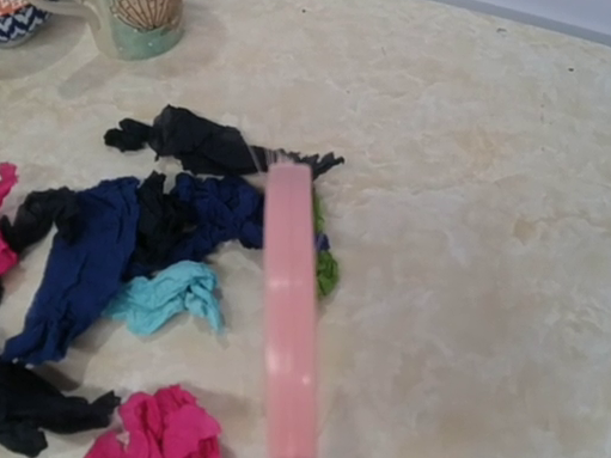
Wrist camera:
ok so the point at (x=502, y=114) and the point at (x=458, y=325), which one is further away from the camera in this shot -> The point at (x=502, y=114) is farther.
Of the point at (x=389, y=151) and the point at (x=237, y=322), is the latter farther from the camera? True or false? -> false
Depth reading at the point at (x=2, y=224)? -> 351 millimeters, roughly.
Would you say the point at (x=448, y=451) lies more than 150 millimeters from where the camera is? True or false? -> true
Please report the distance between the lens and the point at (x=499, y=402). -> It's about 334 millimeters away.
